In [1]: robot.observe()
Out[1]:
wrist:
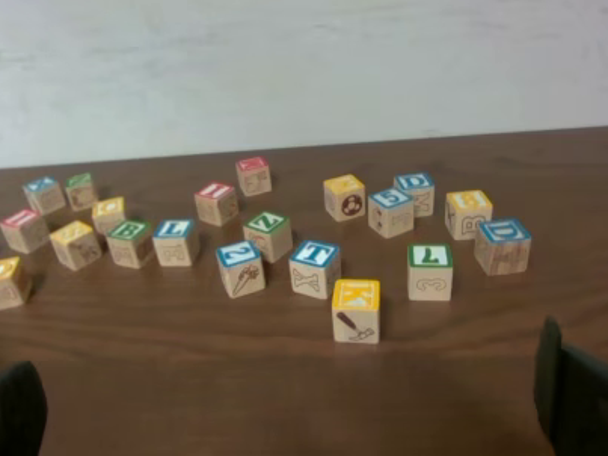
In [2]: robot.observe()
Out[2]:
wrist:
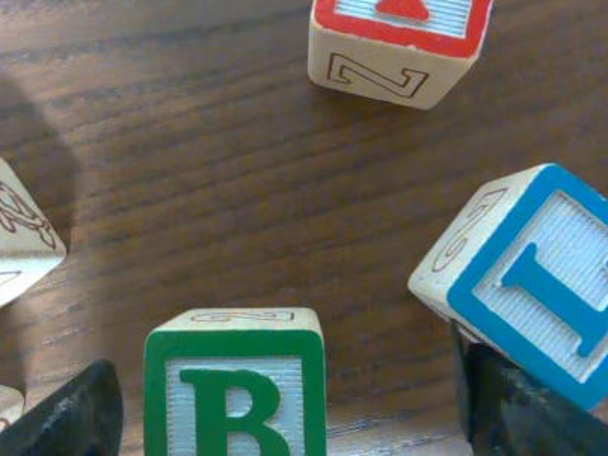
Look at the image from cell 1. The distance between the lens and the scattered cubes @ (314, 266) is three hundred fifty-seven millimetres.
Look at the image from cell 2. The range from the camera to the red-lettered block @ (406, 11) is eighty-four millimetres.
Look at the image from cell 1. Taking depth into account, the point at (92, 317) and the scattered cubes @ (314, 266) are one hundred seventy-eight millimetres apart.
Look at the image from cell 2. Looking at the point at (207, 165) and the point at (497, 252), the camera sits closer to the point at (497, 252).
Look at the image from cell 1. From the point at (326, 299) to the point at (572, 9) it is four hundred sixteen millimetres.
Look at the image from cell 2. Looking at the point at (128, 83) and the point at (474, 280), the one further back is the point at (128, 83).
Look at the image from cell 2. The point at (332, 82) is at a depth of one hundred nine millimetres.
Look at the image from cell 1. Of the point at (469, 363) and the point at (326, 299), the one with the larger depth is the point at (326, 299).
